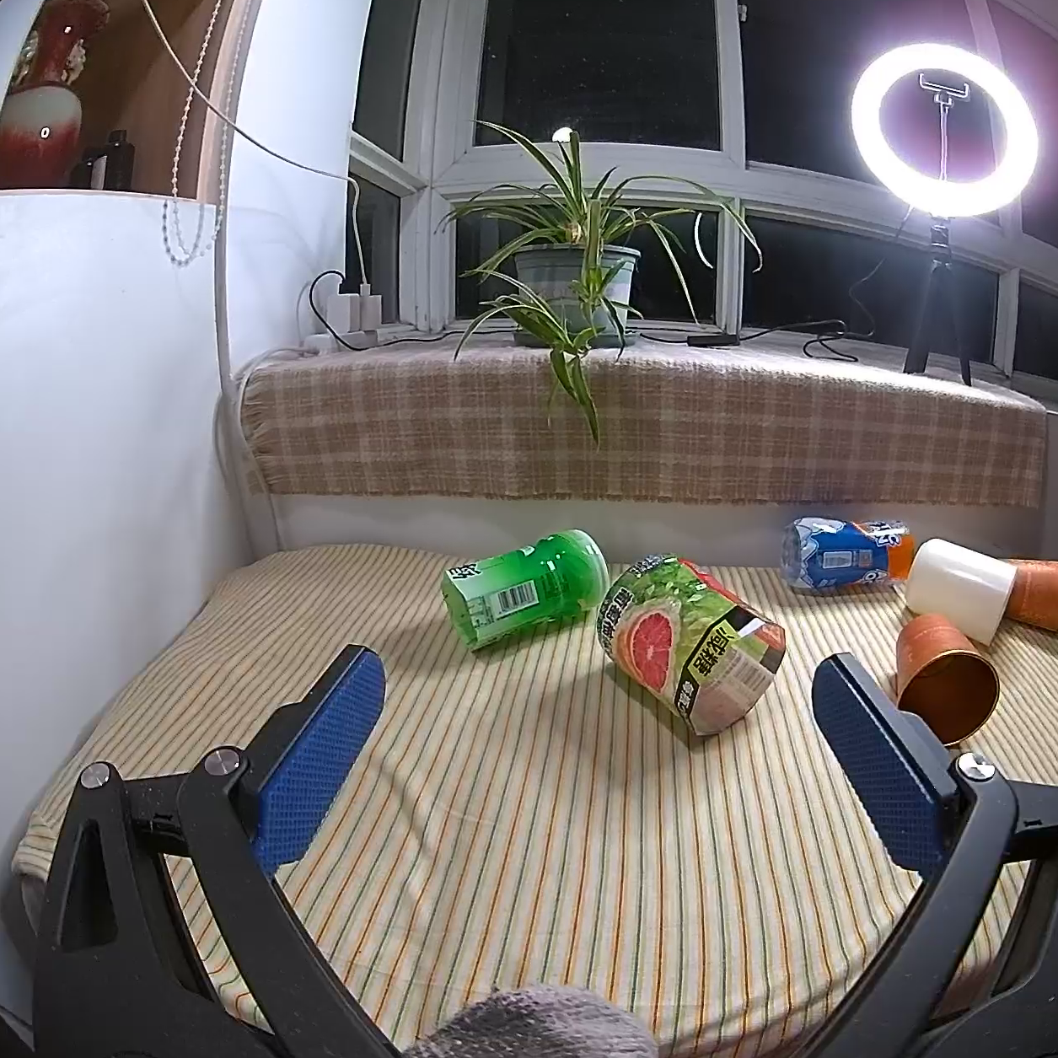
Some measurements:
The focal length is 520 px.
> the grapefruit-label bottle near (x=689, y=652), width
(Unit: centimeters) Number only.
7.7
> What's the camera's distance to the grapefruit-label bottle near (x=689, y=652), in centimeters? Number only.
27.5
